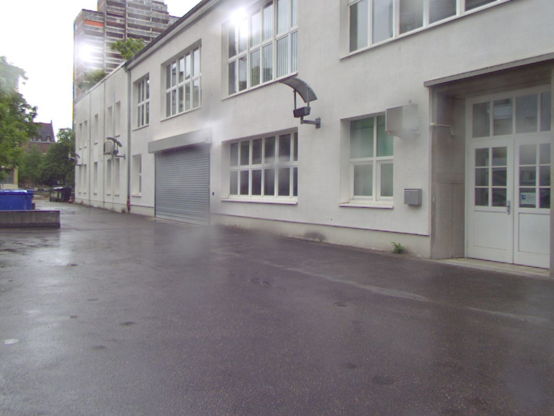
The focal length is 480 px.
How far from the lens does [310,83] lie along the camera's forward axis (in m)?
12.9

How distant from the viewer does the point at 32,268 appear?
8409mm

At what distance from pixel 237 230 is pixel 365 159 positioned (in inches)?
207

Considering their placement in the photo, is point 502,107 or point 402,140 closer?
point 402,140

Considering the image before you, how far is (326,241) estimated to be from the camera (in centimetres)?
1315

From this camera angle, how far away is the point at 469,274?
862 centimetres

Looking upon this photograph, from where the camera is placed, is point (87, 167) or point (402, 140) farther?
point (87, 167)

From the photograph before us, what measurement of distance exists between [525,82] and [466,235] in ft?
10.1

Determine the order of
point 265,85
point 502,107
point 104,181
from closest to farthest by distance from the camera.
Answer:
point 502,107
point 265,85
point 104,181

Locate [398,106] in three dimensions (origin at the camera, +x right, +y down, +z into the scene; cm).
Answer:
(250, -206, 1053)

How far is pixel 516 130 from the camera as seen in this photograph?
9.90 m

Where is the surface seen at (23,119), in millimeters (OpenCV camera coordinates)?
(-26848, -8988, 47537)

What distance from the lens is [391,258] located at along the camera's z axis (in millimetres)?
10315

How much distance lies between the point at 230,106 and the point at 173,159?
5.81 meters

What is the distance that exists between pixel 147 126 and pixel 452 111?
18.0 m

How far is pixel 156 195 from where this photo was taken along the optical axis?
23871 mm

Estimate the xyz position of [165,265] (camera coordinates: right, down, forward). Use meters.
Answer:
(-2.14, 1.07, 9.03)

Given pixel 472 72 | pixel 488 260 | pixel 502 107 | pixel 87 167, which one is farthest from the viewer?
pixel 87 167

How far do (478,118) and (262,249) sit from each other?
537 centimetres

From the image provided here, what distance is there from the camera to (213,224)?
730 inches

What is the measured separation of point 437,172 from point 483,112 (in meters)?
1.65

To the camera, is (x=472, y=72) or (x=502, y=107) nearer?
(x=472, y=72)

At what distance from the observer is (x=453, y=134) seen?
10.5 metres
